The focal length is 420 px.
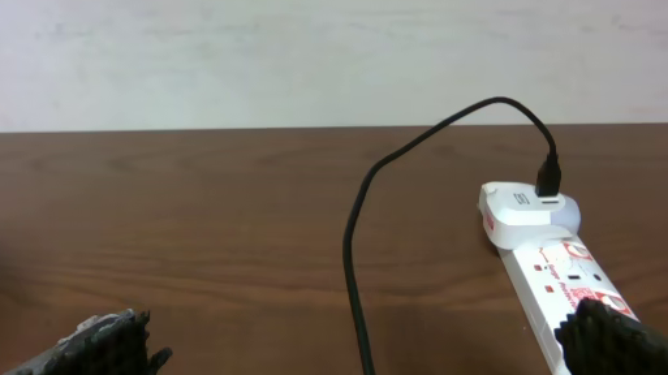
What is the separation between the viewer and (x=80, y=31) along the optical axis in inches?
22.82

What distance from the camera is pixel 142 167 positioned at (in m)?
0.55

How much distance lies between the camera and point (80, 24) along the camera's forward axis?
0.57 meters

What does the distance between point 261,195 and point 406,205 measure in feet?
0.52

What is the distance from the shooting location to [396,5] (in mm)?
537

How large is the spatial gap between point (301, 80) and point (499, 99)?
0.27 metres

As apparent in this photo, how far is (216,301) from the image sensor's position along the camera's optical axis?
333 millimetres

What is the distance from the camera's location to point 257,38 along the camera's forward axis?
0.57 meters

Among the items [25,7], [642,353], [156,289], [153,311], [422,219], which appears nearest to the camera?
[642,353]

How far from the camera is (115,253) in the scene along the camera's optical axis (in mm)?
396

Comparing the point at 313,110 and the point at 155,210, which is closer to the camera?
the point at 155,210

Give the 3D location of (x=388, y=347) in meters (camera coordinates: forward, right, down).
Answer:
(0.286, 0.038, 0.109)

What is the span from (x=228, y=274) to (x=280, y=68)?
1.084 feet

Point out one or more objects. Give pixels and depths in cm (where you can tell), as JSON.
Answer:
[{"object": "cable", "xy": [349, 261]}, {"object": "black plug", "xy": [548, 173], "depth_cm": 32.8}, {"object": "socket", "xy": [559, 272], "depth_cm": 30.5}]

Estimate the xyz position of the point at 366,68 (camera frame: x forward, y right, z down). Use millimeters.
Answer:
(581, 45, -163)

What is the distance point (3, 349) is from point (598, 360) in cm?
37.7

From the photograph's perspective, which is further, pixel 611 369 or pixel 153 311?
pixel 153 311

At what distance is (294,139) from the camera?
0.59 metres
